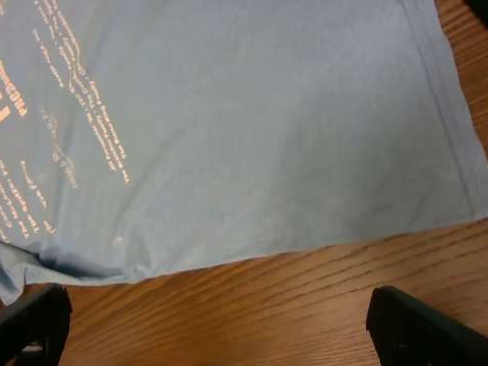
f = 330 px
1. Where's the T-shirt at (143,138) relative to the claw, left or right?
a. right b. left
b
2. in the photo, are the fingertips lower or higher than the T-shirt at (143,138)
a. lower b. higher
a
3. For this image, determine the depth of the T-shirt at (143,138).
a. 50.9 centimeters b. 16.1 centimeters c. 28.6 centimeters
c
